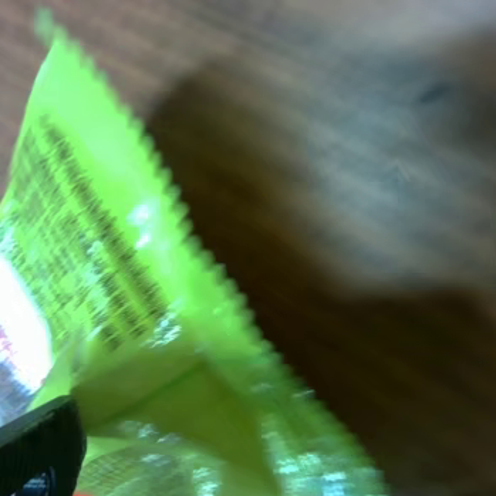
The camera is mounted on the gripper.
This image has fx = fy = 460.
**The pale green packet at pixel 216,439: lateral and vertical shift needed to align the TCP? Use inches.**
Move 0.7 inches left and 0.3 inches down.

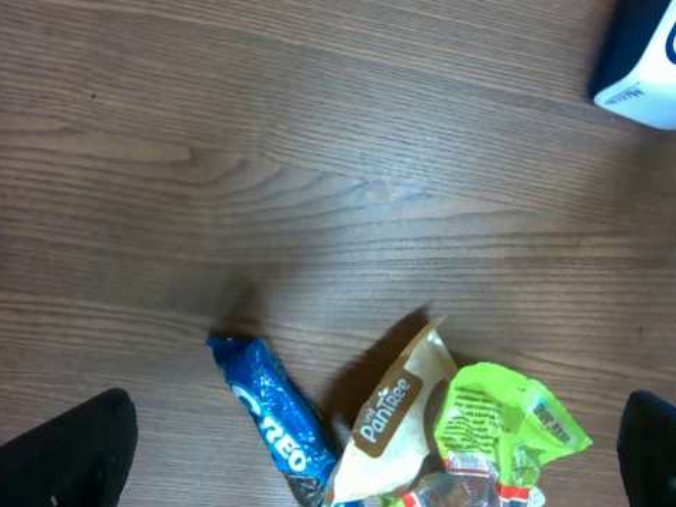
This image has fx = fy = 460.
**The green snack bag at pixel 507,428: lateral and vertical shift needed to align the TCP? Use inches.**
Move 3.7 inches right and 6.8 inches down.

